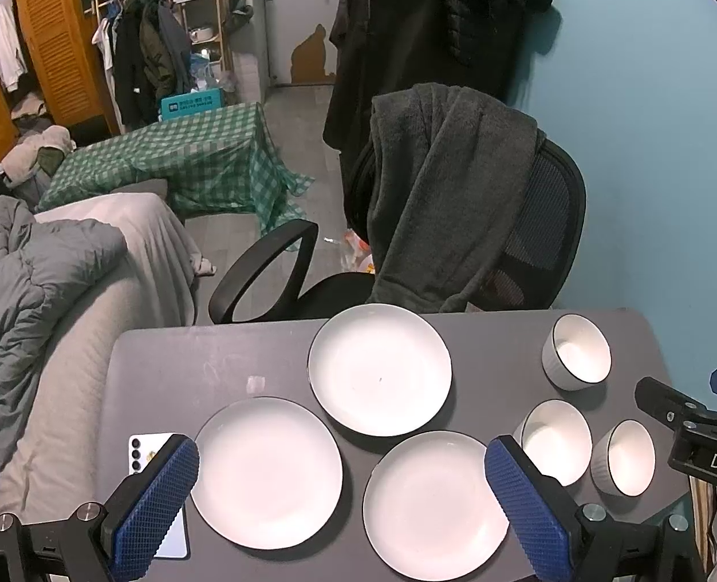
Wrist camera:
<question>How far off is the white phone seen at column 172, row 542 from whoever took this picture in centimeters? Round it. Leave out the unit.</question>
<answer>26</answer>
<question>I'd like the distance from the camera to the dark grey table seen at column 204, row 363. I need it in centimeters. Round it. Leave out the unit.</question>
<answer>39</answer>
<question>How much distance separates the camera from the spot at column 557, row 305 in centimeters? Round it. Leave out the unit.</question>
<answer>82</answer>
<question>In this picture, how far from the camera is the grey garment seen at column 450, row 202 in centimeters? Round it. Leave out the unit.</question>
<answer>55</answer>
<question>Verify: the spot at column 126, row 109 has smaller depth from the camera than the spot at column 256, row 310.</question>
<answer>no</answer>
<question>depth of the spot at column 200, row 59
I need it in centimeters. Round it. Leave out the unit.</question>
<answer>135</answer>
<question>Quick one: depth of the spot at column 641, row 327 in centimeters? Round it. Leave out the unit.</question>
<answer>48</answer>
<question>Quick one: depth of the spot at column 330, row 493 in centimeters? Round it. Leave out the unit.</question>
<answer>31</answer>
